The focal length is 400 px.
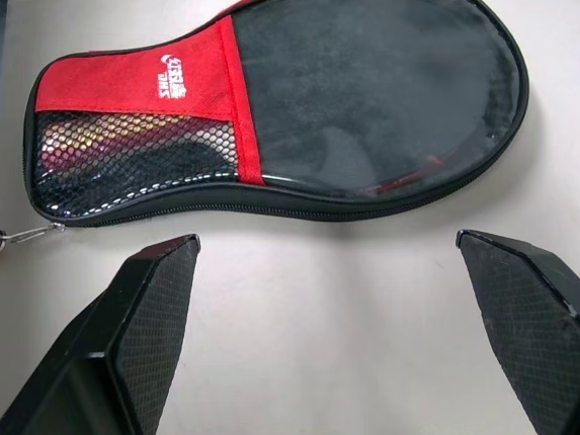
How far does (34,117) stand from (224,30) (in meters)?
0.112

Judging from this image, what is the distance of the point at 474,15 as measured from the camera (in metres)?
0.228

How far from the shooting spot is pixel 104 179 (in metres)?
0.190

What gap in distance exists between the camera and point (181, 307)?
9.1cm

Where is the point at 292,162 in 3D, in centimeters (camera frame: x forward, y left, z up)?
(19.5, -0.1, 2.7)

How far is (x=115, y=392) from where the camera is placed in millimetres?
61

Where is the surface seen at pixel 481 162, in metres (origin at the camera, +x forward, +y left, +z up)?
(0.196, -0.094, 0.027)

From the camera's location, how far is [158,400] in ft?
0.245

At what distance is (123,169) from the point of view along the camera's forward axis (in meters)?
0.191

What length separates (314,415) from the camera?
171 mm

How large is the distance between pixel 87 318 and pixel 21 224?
0.172 m

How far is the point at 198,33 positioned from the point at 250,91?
52mm

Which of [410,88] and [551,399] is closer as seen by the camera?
[551,399]

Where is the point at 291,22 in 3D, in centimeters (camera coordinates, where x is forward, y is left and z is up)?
(23.4, -0.1, 11.5)

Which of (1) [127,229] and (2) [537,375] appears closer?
(2) [537,375]

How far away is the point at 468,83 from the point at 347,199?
0.326 feet

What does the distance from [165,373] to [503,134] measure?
197 mm

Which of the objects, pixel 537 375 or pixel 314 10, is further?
pixel 314 10

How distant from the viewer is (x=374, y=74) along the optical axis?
22.2 centimetres

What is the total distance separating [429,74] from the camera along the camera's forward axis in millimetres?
220

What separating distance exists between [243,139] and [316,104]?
0.047 meters
